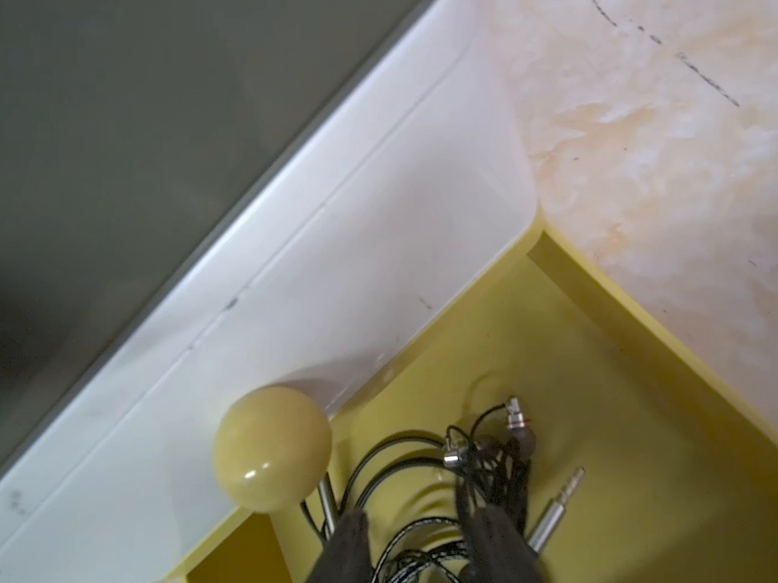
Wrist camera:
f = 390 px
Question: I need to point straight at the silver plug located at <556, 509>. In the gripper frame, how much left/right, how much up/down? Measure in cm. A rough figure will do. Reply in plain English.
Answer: The alignment correction needed for the silver plug located at <556, 509> in the gripper's frame is 6 cm right and 5 cm down.

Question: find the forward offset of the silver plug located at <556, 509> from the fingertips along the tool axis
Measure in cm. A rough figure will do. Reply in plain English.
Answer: The fingertips would come level with the silver plug located at <556, 509> after a forward move of 5 cm.

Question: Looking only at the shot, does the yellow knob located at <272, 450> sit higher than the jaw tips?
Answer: Yes.

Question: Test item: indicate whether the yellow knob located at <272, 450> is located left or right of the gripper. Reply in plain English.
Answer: To reach the yellow knob located at <272, 450>, the hand has to go left.

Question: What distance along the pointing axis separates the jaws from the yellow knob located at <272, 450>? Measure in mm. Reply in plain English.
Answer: Along the tool axis, the yellow knob located at <272, 450> sits beyond the tool tip by 8 mm.

